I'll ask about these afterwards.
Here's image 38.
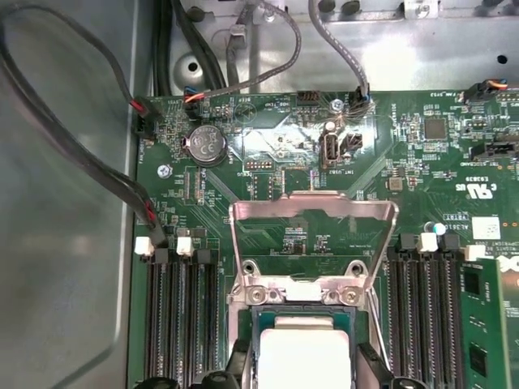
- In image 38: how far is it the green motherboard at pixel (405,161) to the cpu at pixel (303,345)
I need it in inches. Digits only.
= 4.2
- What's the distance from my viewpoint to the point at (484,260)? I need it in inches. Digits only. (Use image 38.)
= 5.5
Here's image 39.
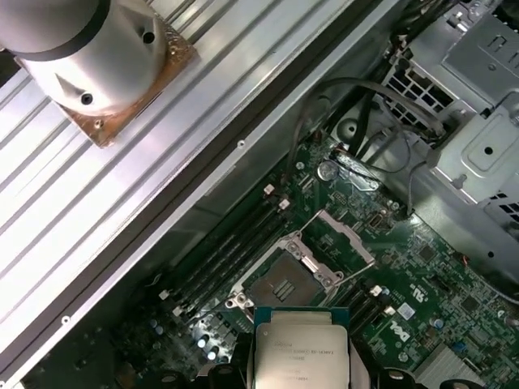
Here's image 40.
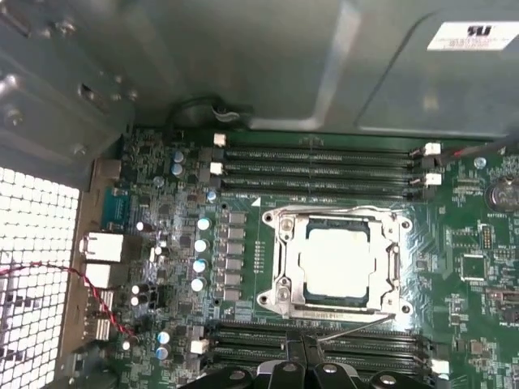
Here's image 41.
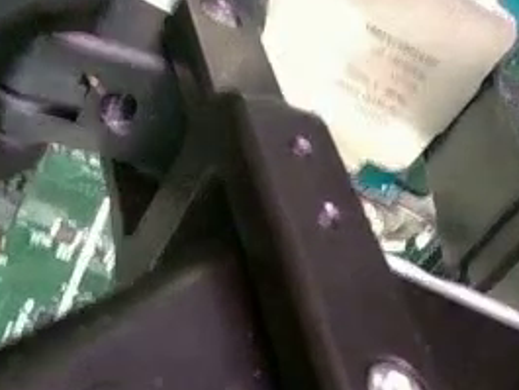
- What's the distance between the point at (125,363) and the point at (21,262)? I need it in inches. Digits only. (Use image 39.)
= 7.1
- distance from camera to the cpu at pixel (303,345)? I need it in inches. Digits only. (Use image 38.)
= 6.0
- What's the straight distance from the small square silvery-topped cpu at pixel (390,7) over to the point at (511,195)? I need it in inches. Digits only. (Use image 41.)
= 1.6
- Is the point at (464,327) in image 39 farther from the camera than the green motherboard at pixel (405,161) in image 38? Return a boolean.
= True
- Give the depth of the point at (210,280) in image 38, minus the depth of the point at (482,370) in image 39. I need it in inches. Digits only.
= -4.9
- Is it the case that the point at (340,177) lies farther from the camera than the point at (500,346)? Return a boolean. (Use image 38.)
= True
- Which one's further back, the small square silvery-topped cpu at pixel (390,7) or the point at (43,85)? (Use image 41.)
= small square silvery-topped cpu at pixel (390,7)
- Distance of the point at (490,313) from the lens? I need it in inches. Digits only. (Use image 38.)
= 5.3
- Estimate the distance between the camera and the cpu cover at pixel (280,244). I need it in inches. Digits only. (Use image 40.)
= 8.6
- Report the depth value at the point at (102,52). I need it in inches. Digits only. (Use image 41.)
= 3.8
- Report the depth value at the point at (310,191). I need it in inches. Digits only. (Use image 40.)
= 8.9
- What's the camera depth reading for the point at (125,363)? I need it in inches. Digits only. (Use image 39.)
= 11.6
